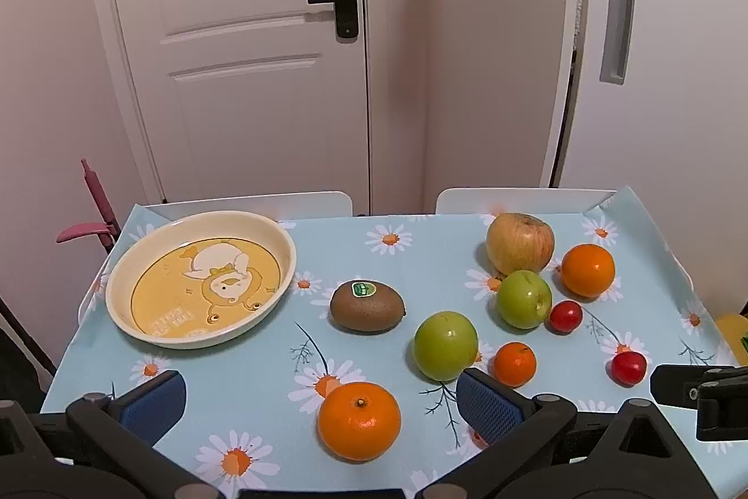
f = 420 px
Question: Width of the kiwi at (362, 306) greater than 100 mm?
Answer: no

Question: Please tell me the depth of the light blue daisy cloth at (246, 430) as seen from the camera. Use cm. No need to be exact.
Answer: 31 cm

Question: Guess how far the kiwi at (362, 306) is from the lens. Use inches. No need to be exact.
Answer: 14 in

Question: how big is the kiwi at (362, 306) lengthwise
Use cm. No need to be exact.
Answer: 7 cm

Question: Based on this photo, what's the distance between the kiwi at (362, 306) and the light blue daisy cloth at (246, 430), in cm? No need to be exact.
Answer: 14 cm

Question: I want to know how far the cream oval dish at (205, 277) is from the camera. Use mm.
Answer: 439 mm

